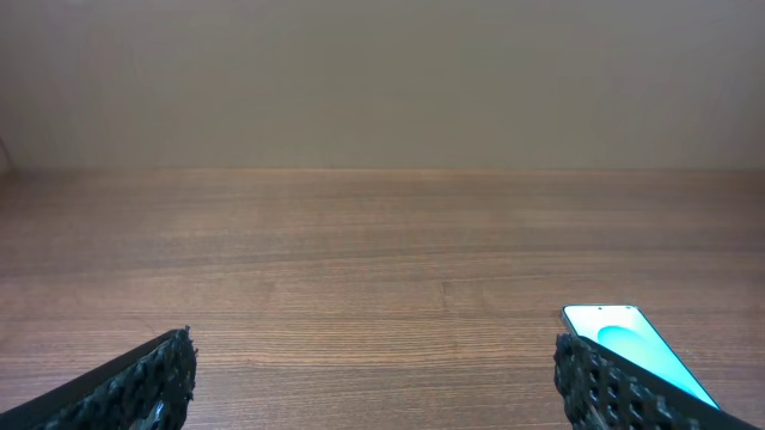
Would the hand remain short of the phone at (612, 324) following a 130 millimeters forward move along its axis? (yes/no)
Yes
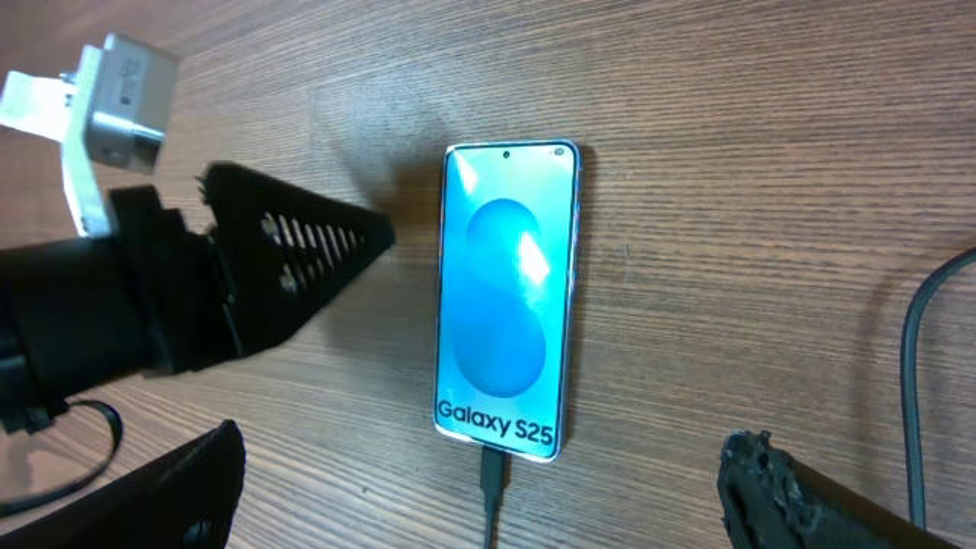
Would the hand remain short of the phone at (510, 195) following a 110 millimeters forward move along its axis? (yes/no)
Yes
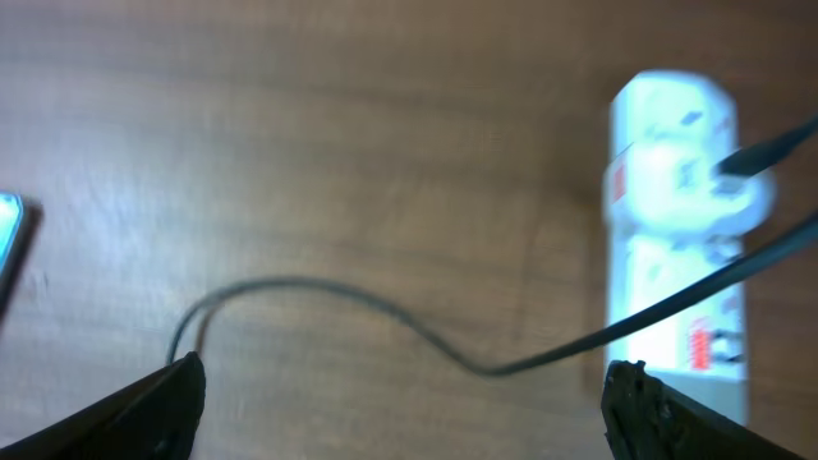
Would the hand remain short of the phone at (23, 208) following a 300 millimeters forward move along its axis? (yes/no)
No
